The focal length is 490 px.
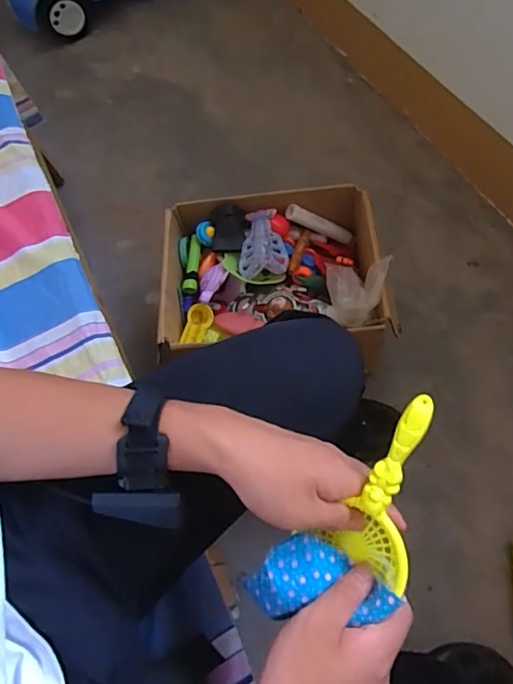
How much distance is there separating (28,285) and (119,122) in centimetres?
70.3

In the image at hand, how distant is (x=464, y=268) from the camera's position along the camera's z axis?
984 millimetres

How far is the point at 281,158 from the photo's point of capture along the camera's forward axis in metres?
1.101

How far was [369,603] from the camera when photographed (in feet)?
1.258

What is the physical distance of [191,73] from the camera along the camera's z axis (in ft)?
4.362

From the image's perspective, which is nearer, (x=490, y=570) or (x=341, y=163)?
(x=490, y=570)

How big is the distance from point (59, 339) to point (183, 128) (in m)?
0.731

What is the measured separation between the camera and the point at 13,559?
15.36 inches

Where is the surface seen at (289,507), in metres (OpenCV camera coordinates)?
(0.025, 0.112, 0.362)

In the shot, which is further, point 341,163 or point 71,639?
point 341,163

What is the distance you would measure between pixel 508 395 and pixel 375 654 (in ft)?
2.138

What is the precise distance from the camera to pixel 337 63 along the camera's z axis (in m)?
1.223

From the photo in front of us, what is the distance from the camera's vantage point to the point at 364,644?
0.360m

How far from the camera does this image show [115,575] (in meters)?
0.444

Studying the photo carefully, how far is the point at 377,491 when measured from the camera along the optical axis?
0.374m

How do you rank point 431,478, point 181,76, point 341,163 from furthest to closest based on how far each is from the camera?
1. point 181,76
2. point 341,163
3. point 431,478

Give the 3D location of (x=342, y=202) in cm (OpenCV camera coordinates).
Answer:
(15.3, -25.2, 82.9)

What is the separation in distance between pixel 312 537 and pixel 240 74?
1.308 meters

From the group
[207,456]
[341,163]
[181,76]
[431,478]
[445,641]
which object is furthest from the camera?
[181,76]

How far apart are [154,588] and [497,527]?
598 mm

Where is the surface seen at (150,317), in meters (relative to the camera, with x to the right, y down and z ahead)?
(-0.223, -0.061, 1.057)

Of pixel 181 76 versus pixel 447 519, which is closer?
pixel 447 519

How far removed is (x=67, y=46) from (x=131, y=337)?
3.186 ft
